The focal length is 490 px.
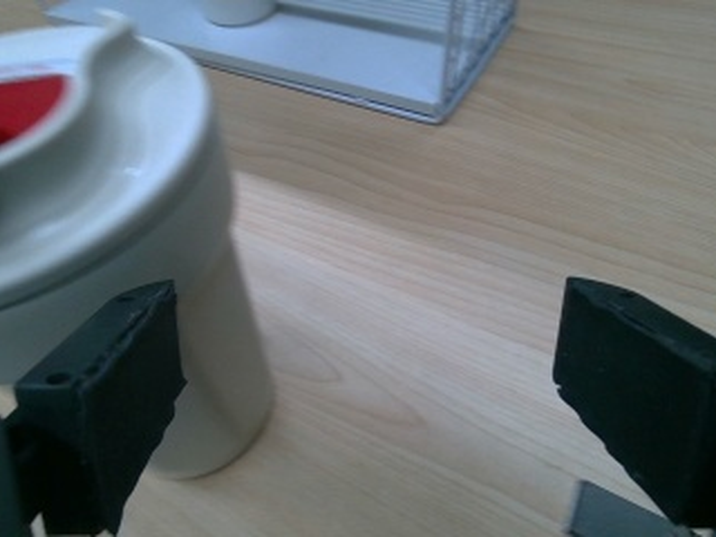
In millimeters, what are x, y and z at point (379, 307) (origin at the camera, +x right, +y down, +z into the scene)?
(10, 19, 244)

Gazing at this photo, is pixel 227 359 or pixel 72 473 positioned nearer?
pixel 72 473

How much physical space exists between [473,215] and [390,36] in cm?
17.4

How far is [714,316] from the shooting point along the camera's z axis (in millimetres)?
236

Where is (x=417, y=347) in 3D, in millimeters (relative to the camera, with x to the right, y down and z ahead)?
(27, 37, 230)

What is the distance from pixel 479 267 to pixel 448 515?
0.122 meters

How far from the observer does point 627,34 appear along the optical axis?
0.392 meters

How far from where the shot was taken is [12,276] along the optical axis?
0.095 metres

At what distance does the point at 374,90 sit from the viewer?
33.1cm

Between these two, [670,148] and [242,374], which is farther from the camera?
[670,148]

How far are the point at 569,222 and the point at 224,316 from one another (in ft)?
0.663

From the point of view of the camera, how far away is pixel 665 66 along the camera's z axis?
0.363 meters

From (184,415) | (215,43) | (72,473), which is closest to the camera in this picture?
(72,473)

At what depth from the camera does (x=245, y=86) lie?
1.208 ft

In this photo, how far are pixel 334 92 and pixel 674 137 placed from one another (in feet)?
0.727

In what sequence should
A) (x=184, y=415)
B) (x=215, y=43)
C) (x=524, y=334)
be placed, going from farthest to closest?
(x=215, y=43) > (x=524, y=334) > (x=184, y=415)

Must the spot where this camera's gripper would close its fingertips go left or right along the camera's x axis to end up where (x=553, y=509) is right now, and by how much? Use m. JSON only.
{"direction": "right", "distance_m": 0.072}

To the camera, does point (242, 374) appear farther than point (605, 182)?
No

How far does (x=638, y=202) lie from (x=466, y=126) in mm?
113

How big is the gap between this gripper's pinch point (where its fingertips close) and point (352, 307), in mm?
132

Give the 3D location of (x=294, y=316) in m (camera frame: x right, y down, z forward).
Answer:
(-0.032, 0.024, 0.242)

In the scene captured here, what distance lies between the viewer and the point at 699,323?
23.4cm

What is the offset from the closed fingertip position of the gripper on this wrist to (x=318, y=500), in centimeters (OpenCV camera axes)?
(-1.7, 8.4, 7.7)

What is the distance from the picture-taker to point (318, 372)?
0.731 feet

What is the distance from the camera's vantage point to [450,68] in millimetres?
322

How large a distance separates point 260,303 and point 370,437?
0.087 meters

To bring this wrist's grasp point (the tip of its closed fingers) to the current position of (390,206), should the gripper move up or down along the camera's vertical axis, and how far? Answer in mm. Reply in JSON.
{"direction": "up", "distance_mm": 42}
